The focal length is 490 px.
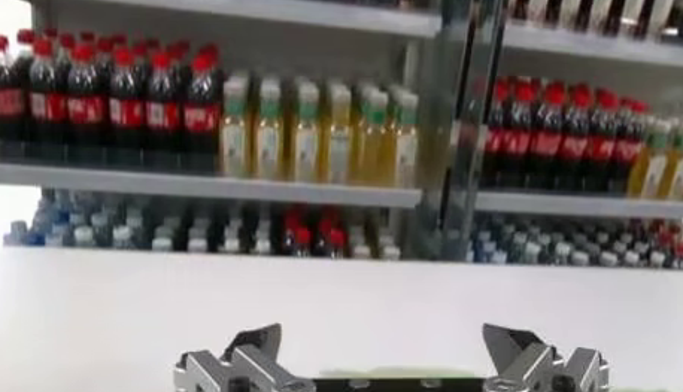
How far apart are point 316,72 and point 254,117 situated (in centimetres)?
33.7

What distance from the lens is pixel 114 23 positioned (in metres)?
1.223

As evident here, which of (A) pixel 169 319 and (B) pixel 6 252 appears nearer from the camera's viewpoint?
(A) pixel 169 319

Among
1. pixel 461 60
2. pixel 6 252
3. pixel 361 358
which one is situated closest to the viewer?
pixel 361 358

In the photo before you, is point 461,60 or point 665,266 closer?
point 461,60

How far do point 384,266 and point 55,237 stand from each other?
84.5 cm

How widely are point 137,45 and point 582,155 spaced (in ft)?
3.400

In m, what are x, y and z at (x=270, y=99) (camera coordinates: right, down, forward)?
(-0.143, -0.197, 1.013)

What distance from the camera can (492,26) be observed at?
88.7cm

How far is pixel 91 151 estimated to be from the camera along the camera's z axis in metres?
0.993

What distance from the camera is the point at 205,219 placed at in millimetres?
1193

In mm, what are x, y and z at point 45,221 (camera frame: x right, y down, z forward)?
(-674, 59, 1131)

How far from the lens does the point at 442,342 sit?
41.0 cm

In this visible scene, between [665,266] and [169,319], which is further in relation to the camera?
[665,266]

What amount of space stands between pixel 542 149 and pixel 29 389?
106.0 cm

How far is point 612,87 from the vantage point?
144.3cm

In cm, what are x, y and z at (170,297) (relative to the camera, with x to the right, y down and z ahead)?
(-15.0, 9.0, 43.5)

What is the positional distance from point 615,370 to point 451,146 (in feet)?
2.048

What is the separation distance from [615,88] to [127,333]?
1.518m

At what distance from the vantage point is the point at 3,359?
1.113 ft

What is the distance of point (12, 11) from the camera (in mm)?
1402

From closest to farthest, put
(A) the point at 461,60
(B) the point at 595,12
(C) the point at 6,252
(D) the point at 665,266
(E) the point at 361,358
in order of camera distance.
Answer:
(E) the point at 361,358, (C) the point at 6,252, (A) the point at 461,60, (B) the point at 595,12, (D) the point at 665,266

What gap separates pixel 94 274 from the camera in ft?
1.497
